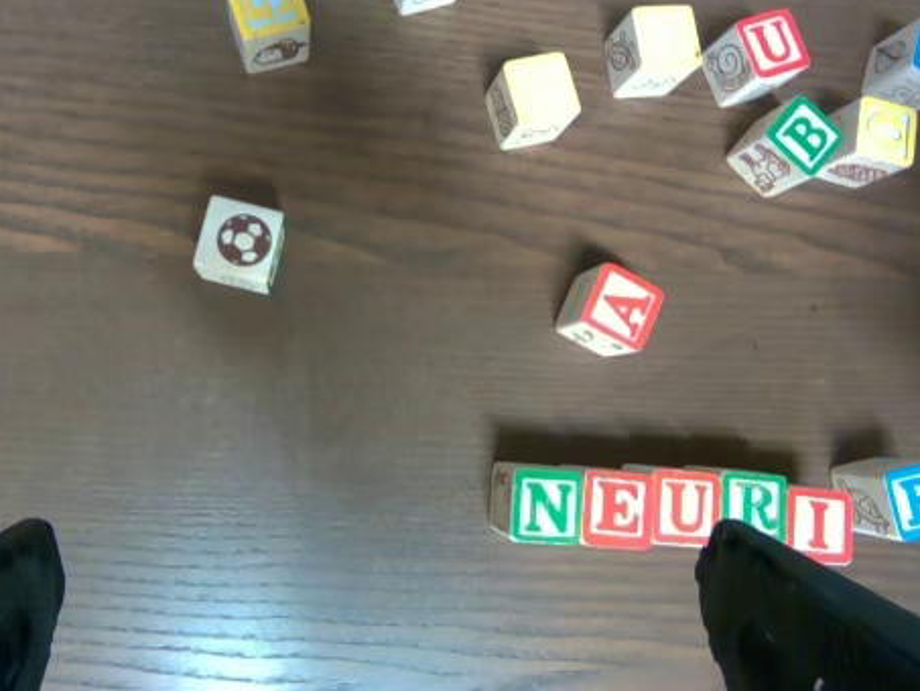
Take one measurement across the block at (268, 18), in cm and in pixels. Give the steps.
Real size: about 3.2 cm
Endpoints: (232, 27), (305, 9)
Apparent size = sqrt((305 - 232)^2 + (27 - 9)^2) = 75 px
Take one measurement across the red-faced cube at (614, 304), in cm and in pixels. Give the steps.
Real size: about 3.9 cm
Endpoints: (591, 351), (630, 273)
Apparent size = sqrt((630 - 591)^2 + (351 - 273)^2) = 87 px
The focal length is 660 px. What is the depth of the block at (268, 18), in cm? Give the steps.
Depth = focal length * real size / apparent size = 660 * 3.2 / 75 = 28.2 cm
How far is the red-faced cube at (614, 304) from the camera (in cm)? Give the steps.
Depth = focal length * real size / apparent size = 660 * 3.9 / 87 = 29.6 cm
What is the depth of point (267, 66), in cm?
30.3
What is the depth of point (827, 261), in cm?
32.7
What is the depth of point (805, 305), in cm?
32.3
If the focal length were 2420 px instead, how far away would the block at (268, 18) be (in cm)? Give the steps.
Depth = focal length * real size / apparent size = 2420 * 3.2 / 75 = 103.3 cm
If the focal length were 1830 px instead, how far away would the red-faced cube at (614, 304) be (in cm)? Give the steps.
Depth = focal length * real size / apparent size = 1830 * 3.9 / 87 = 82.0 cm
